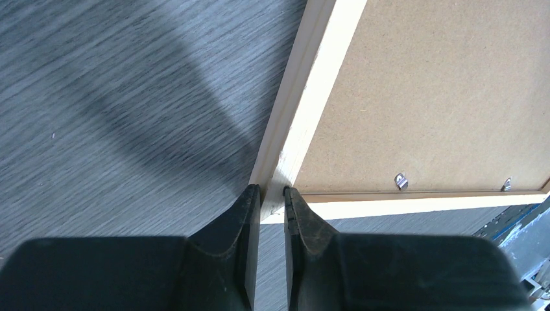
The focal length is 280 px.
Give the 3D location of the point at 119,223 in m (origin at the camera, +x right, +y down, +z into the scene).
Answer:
(-0.077, 0.033, 0.138)

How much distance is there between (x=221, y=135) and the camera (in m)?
0.14

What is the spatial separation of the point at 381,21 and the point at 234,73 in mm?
74

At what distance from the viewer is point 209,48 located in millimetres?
114

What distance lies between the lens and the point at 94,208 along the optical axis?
129mm

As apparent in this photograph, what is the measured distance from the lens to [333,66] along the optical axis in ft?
0.40

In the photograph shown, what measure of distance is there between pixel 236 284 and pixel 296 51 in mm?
102

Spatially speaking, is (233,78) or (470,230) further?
(470,230)

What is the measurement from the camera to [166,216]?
14.9 centimetres

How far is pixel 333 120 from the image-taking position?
15.1 cm

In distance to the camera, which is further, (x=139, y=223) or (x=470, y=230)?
(x=470, y=230)

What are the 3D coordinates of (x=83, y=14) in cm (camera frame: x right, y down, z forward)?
(-6.4, -4.7, 9.2)

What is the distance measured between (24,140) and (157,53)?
0.06 m

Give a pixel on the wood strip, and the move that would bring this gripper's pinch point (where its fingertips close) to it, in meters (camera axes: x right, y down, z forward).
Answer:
[311, 98], offset (0.019, -0.044, -0.024)

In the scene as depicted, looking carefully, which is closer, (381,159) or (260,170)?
(260,170)

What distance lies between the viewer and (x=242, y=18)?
4.48 inches

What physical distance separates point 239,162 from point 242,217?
5.6 centimetres

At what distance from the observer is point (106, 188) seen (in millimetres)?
126
